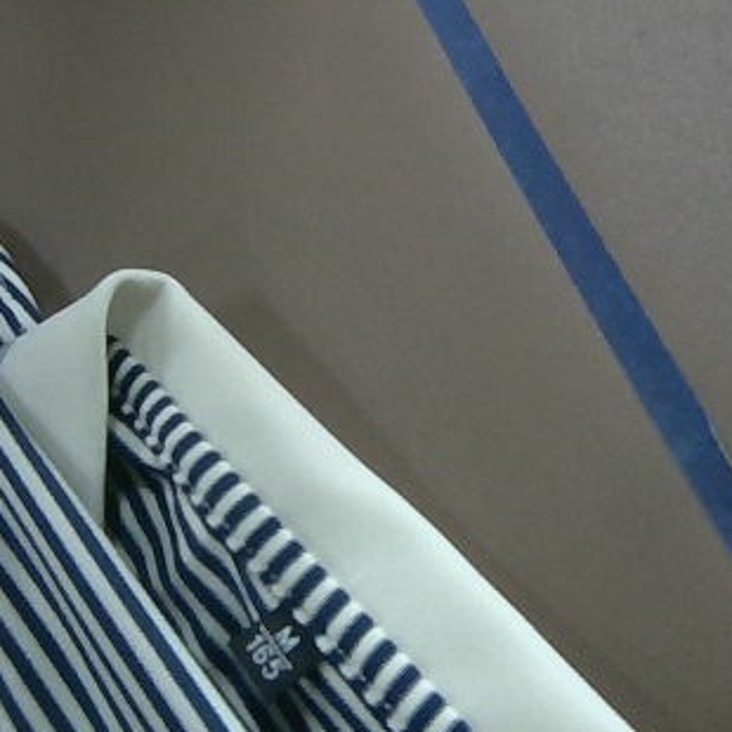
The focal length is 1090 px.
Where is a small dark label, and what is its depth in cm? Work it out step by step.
Location: (270, 648)
Opposite edges: (247, 671), (306, 632)
Apparent size = sqrt((306 - 247)^2 + (671 - 632)^2) = 71 px
Physical size: about 1.4 cm
Depth = focal length * physical size / apparent size = 1090 * 1.4 / 71 = 21.5 cm
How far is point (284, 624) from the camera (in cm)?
21.3
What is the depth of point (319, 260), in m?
0.26
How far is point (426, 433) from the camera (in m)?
0.23
